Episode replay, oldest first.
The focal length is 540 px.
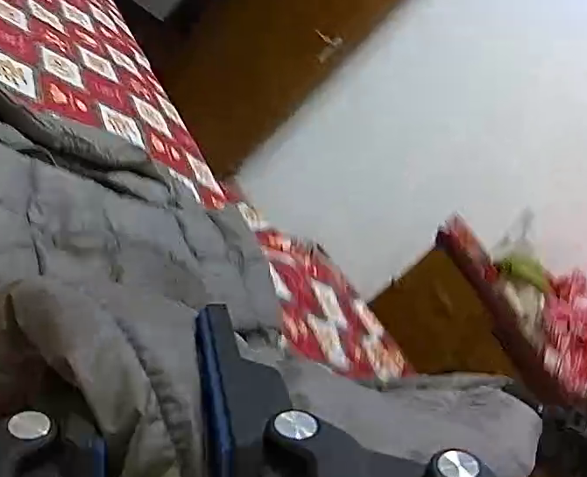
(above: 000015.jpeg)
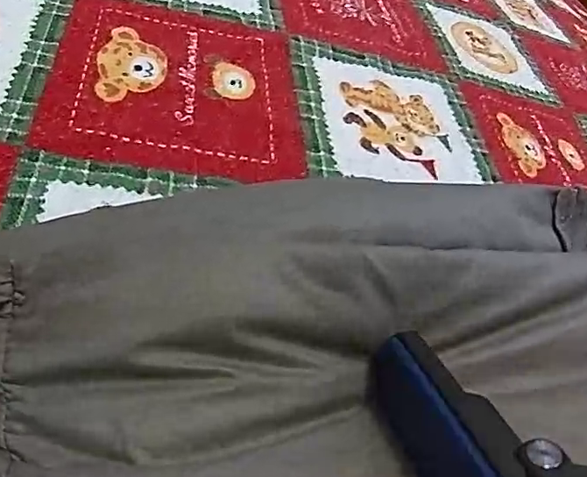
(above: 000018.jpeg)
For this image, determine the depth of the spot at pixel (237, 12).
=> 0.2 meters
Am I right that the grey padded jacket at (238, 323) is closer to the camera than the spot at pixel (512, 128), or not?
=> yes
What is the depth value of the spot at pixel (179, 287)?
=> 0.1 meters
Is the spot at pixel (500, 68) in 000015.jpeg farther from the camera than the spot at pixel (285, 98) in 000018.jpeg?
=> yes
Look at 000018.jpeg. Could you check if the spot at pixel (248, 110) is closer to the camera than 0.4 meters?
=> yes
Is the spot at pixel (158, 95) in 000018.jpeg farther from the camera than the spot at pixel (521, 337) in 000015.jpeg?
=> no
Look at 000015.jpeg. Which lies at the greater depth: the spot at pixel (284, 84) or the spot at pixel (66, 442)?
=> the spot at pixel (284, 84)
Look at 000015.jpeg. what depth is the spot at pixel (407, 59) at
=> 2.4 meters
